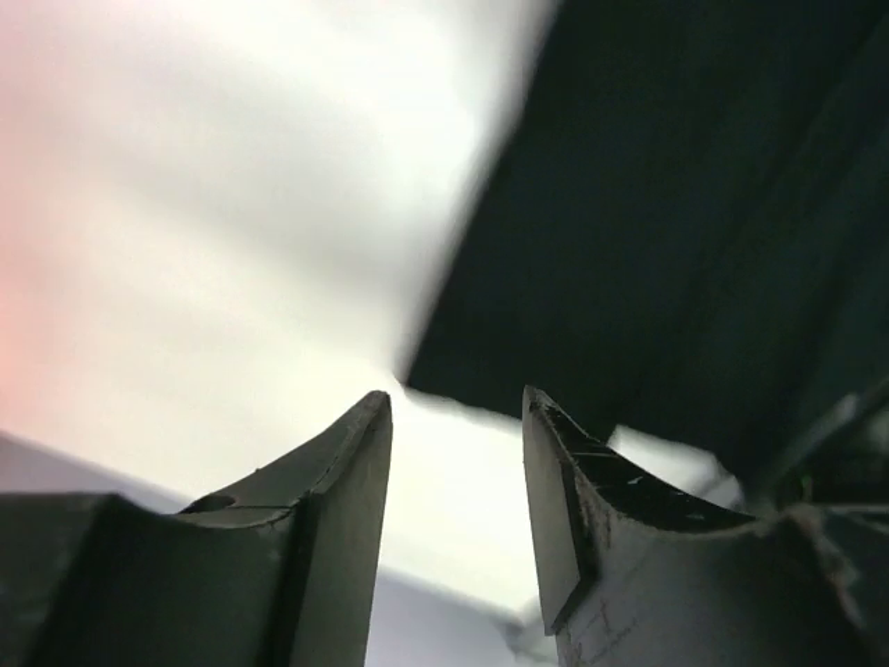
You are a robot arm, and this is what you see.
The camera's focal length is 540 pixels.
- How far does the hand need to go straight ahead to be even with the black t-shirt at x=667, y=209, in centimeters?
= 10.6
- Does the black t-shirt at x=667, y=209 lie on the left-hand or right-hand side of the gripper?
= right
